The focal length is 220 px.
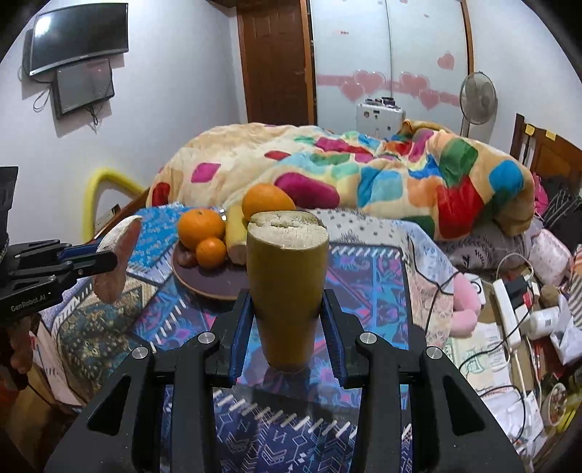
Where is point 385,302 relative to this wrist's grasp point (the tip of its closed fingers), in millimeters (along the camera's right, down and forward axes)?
(99, 24, 73)

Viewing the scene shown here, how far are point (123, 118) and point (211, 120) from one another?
1.123 metres

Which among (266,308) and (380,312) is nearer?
(266,308)

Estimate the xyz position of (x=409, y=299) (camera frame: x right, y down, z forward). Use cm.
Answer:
(12.9, 6.0, 20.2)

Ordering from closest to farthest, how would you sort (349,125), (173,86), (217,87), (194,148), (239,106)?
1. (194,148)
2. (173,86)
3. (349,125)
4. (217,87)
5. (239,106)

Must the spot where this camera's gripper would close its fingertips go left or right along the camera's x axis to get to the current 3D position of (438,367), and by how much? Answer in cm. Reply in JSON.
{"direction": "right", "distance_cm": 5.1}

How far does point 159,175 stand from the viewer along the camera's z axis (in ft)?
2.395

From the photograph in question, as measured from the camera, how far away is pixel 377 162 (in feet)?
1.893

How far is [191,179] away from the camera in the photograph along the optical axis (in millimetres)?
642

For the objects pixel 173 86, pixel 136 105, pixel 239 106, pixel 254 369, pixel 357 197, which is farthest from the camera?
pixel 239 106

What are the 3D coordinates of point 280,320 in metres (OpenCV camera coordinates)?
(-0.002, 0.038, 0.102)

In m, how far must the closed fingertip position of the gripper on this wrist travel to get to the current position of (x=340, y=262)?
0.143

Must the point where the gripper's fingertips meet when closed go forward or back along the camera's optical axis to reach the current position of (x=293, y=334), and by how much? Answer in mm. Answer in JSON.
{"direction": "back", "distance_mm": 21}

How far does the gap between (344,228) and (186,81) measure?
2.053 m

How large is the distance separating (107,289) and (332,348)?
20.1 centimetres

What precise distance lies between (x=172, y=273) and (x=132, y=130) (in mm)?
1462

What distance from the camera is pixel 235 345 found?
7.5cm

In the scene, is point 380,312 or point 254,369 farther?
point 380,312

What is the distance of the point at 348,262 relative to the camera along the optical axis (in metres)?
0.255

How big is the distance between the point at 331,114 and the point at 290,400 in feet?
6.907

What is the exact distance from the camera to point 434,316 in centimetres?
32.9

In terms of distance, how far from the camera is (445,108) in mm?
1340

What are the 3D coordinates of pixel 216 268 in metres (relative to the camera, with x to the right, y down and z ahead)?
(-0.079, 0.031, 0.253)

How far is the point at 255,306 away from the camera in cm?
10.7

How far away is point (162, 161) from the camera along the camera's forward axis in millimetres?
1479

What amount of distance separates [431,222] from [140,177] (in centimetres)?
164.8

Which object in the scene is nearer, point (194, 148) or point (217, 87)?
point (194, 148)
